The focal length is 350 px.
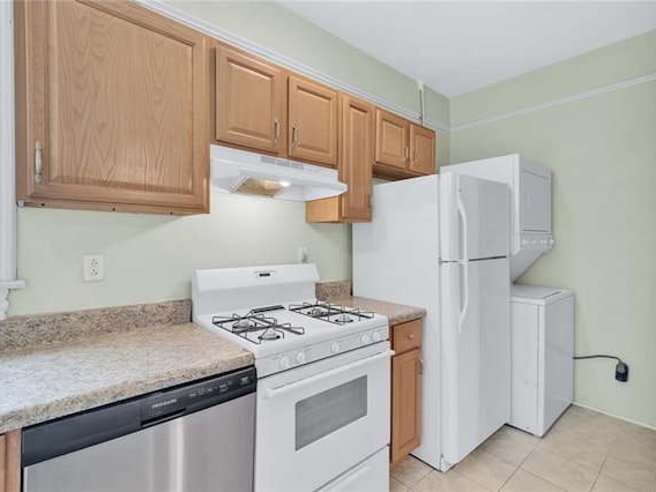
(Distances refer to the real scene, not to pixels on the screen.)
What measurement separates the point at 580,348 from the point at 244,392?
2785 millimetres

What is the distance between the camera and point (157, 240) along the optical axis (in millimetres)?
1736

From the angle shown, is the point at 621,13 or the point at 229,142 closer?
the point at 229,142

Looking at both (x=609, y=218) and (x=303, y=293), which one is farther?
(x=609, y=218)

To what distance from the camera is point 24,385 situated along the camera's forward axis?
39.7 inches

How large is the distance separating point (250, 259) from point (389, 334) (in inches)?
35.6

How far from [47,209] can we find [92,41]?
69 centimetres

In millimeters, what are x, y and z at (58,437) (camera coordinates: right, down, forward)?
(-715, 507, 925)

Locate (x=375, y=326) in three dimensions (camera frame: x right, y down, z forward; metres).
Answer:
(0.24, 0.40, 1.76)

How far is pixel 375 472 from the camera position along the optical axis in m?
1.78

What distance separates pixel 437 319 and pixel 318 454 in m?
0.98

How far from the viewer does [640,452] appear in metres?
2.26

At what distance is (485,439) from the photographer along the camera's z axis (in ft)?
7.59

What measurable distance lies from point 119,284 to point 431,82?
9.84 feet

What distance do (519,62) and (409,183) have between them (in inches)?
66.4

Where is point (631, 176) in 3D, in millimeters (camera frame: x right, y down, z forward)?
(2192, -505, 2607)

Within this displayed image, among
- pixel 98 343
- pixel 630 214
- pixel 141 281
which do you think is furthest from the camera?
pixel 630 214

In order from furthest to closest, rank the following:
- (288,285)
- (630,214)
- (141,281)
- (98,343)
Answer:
(630,214)
(288,285)
(141,281)
(98,343)

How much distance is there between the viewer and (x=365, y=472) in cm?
172

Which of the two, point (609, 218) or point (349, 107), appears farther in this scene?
point (609, 218)

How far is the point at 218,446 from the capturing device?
1.22 meters

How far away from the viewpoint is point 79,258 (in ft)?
4.96

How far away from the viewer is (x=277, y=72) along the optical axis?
1.82 metres
